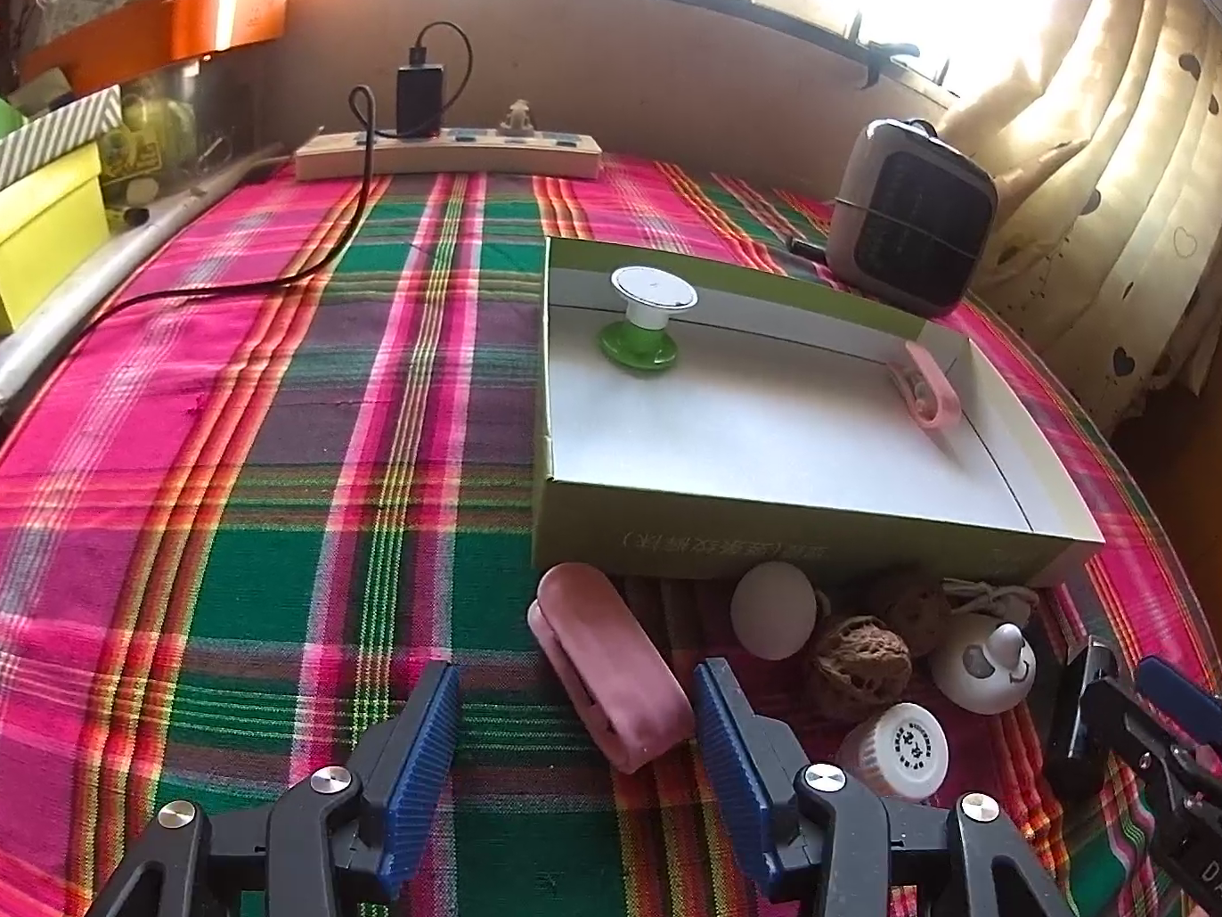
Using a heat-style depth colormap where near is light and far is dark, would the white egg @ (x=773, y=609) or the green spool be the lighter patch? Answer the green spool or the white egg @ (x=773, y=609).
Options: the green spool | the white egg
the white egg
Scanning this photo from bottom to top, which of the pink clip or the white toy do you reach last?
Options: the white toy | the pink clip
the pink clip
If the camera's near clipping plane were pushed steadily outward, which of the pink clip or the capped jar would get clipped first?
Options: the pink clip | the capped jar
the capped jar
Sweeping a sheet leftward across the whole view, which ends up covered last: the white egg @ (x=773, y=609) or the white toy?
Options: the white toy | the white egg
the white egg
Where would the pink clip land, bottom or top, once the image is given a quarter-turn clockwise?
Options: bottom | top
bottom
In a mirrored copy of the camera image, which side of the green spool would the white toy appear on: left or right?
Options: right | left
left
